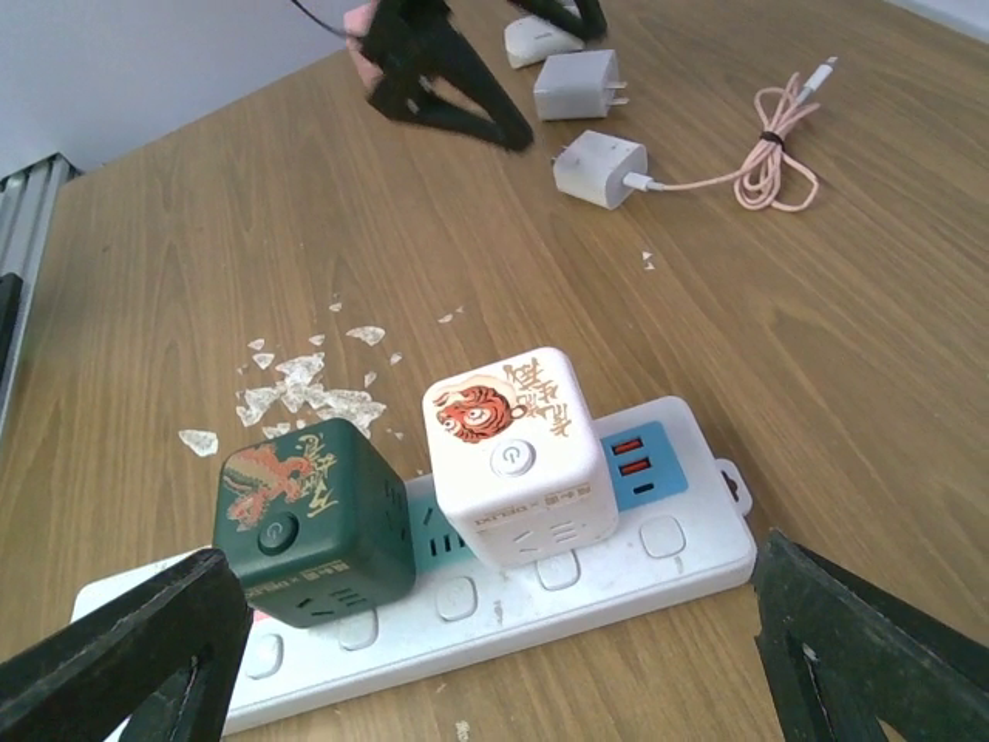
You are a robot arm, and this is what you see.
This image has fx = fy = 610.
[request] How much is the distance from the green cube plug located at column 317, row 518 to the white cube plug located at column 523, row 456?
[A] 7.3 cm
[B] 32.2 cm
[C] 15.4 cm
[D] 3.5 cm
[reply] A
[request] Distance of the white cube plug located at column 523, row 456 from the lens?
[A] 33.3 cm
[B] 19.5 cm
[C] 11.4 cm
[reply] B
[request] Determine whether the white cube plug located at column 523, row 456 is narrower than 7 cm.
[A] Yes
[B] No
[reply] A
